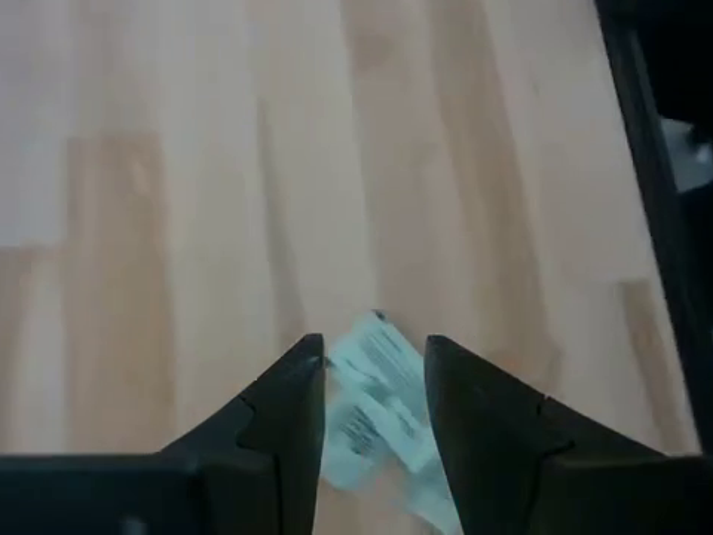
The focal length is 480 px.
**Question:** What's the length of the vector from the packet at (372, 401) to pixel (189, 272)? In centimeters, please.
**Answer:** 9.6 cm

**Question:** What is the depth separation between pixel (54, 88) and pixel (536, 69), the farther of the two? In centimeters, please.
**Answer:** Around 4.3 cm, I think.

**Question:** distance from camera to pixel (189, 272)? In centimeters, please.
**Answer:** 20.5 cm or so.

**Question:** What is the depth value of the packet at (372, 401)? In centimeters, please.
**Answer:** Somewhere near 20.2 cm.

**Question:** Estimate the distance between the camera and pixel (3, 430). In centimeters, please.
**Answer:** About 18.1 cm.

**Question:** Distance from pixel (228, 394) to pixel (55, 300)? In centimeters, please.
**Answer:** Roughly 8.2 cm in a straight line.

**Question:** Can you tell how far pixel (559, 242) is from the camera? In centimeters, please.
**Answer:** The depth is 23.7 cm.

**Question:** In this picture, how far from the camera is pixel (228, 394)? In centimeters, please.
**Answer:** Roughly 19.8 cm from the viewpoint.

